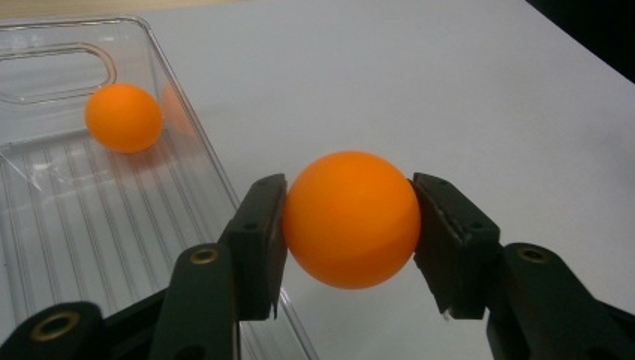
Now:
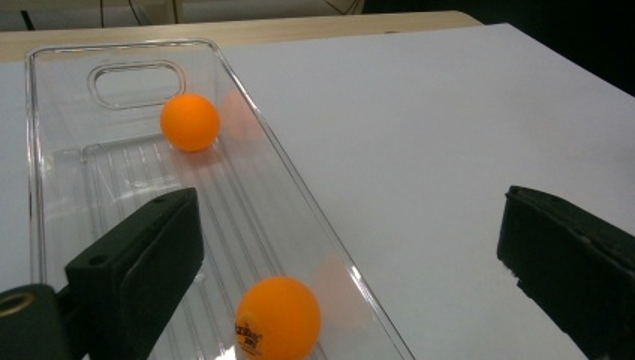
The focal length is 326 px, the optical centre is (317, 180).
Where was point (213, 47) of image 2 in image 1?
[143, 26]
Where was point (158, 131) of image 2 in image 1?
[88, 123]
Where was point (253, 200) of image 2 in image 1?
[204, 208]
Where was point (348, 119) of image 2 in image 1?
[314, 104]
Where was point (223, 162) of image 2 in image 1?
[169, 162]
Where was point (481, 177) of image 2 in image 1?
[453, 171]
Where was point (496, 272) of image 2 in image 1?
hidden
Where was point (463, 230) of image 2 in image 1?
hidden
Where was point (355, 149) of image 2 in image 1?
[321, 141]
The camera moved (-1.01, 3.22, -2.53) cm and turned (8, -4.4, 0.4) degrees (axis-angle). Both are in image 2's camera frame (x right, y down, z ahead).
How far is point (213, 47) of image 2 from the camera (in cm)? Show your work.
Match in image 1: (143, 26)
Lens distortion: small
Without the rotation = (143, 26) rotated by (-8, 4.4, -0.4) degrees = (181, 84)
Disparity in y = 84 - 47 = 37 px
Pixels from centre = 84 - 180 = -96 px
Depth = (focal length * move down - pixels from centre * move ahead) / disparity = (326 * 3.22 - (-96) * (-2.53)) / 37 = (1049.72 - 242.88) / 37 = 806.84 / 37 = 21.8 cm
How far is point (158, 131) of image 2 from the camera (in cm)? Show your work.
Match in image 1: (88, 123)
Lens distortion: small
Without the rotation = (88, 123) rotated by (-8, 4.4, -0.4) degrees = (126, 172)
Disparity in y = 172 - 131 = 41 px
Pixels from centre = 172 - 180 = -8 px
Depth = (focal length * move down - pixels from centre * move ahead) / disparity = (326 * 3.22 - (-8) * (-2.53)) / 41 = (1049.72 - 20.24) / 41 = 1029.48 / 41 = 25.1 cm
